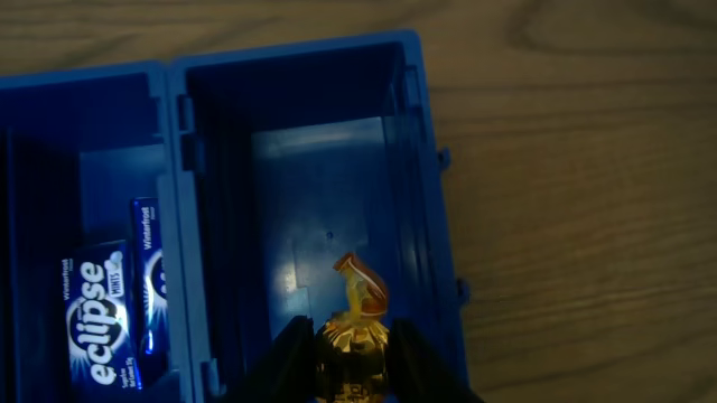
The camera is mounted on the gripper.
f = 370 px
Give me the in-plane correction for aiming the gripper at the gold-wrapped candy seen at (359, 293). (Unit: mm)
0 millimetres right / 12 millimetres up
